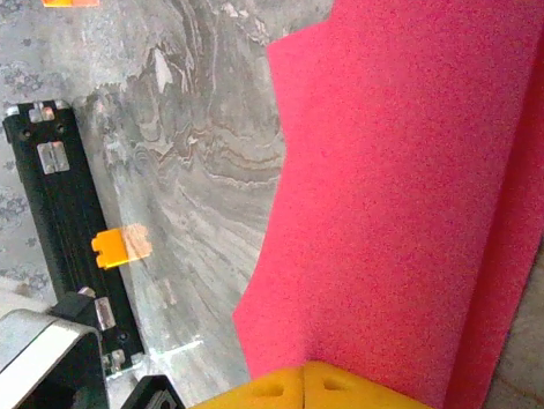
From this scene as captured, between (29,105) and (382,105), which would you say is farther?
(29,105)

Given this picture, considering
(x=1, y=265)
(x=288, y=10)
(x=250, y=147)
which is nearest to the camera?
(x=288, y=10)

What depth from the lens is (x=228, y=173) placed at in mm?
162

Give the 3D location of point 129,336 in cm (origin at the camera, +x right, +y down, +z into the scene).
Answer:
(-14.7, 13.8, 47.3)

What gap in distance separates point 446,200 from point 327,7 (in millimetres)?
51

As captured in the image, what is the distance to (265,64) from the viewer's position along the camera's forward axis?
0.396ft

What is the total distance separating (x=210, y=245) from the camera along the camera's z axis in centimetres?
19.9

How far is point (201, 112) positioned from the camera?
0.560 feet

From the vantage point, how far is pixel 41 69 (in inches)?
27.47

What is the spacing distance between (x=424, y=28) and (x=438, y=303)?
4.2 cm

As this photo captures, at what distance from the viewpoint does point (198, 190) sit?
19.5 cm

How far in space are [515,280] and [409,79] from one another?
0.04 metres

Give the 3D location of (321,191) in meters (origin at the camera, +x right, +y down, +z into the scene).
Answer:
(0.009, -0.002, 0.083)

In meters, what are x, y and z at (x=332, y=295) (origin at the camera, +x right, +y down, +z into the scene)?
(0.011, 0.017, 0.083)

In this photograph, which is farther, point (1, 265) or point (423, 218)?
point (1, 265)

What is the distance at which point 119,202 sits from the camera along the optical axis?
385mm

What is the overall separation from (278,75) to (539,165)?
0.230 feet

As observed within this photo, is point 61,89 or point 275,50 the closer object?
point 275,50

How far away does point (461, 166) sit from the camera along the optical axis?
0.207 ft

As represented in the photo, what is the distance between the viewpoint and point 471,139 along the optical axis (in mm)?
61

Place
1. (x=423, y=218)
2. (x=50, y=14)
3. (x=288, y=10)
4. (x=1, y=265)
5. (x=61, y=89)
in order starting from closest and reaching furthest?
1. (x=423, y=218)
2. (x=288, y=10)
3. (x=50, y=14)
4. (x=61, y=89)
5. (x=1, y=265)
